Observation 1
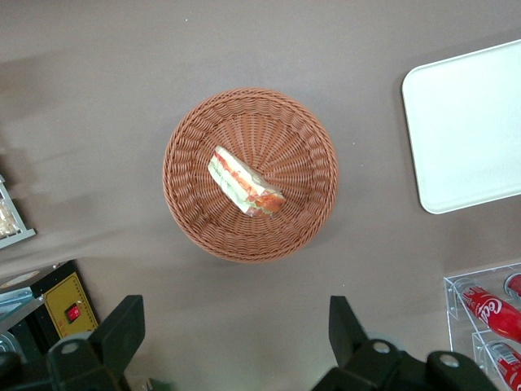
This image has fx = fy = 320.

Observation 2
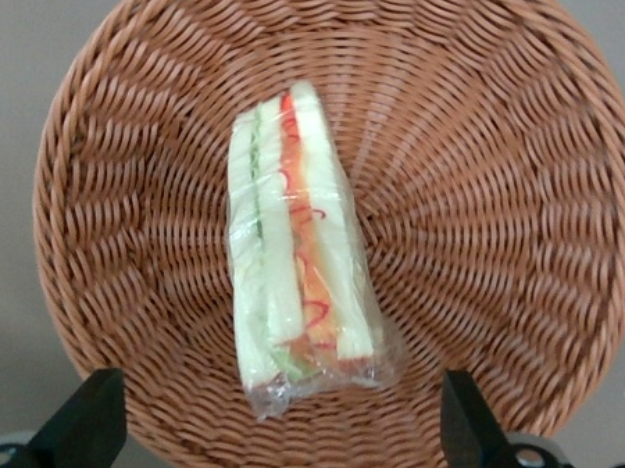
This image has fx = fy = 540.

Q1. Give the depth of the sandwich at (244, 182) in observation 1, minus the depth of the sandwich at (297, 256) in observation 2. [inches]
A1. 10.5 in

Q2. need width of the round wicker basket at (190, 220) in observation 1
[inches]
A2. 11.5 in

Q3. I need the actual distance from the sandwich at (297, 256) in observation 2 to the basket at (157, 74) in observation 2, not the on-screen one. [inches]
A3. 5.2 in

